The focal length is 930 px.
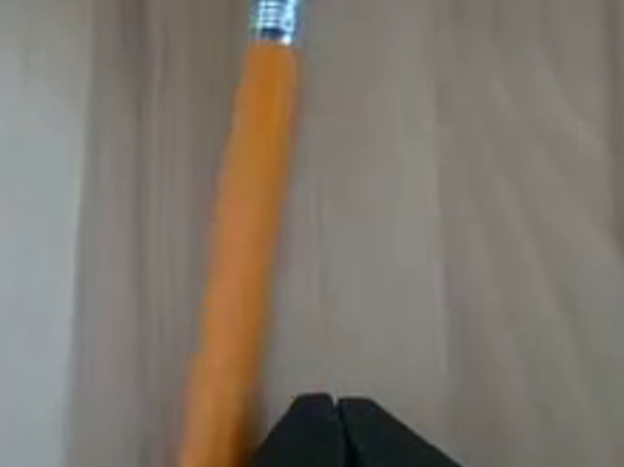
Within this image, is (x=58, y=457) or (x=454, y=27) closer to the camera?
(x=58, y=457)

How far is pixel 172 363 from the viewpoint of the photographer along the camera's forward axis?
110 mm

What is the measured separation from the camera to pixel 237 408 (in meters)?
0.107

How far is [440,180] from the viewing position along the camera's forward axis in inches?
4.73

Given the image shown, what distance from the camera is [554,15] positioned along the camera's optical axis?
12.9 centimetres

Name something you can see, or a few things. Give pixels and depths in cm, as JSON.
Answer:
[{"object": "orange pencil", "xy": [243, 274], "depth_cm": 11.1}]

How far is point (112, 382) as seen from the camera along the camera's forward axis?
0.358 ft

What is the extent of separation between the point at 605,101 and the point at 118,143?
6.4cm

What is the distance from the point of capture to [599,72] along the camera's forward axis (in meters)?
0.127

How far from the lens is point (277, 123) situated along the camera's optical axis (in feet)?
0.387

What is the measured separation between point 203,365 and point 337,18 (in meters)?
0.051

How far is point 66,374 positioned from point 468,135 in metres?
0.060

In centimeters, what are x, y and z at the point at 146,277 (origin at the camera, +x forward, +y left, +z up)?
(11.3, 2.1, -0.6)

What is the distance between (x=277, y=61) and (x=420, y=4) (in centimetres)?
2.2

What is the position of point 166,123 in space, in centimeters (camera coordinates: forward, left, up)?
(12.0, 1.9, 1.4)

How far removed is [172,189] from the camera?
11.7cm

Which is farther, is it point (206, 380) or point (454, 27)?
point (454, 27)
